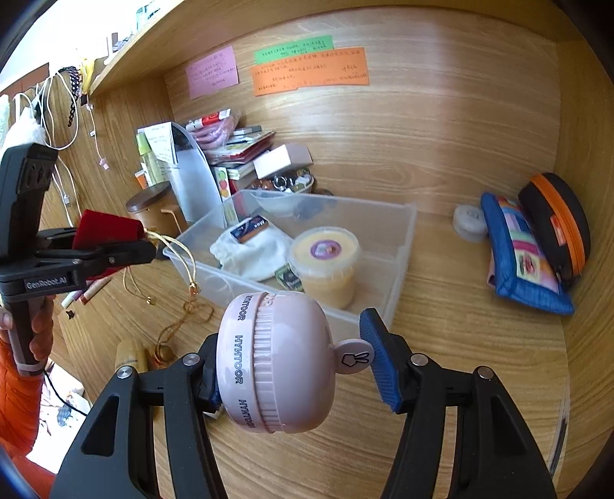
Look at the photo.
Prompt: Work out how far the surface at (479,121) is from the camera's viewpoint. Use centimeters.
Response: 22.8 cm from the camera.

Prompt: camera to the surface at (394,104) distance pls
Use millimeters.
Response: The surface at (394,104) sits about 281 mm away.

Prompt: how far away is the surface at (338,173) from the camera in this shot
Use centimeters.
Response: Close to 39.8 cm.

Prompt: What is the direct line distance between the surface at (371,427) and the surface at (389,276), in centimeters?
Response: approx 17.3 cm

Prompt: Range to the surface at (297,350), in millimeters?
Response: Its depth is about 70 mm.

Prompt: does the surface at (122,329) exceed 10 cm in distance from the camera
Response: Yes.

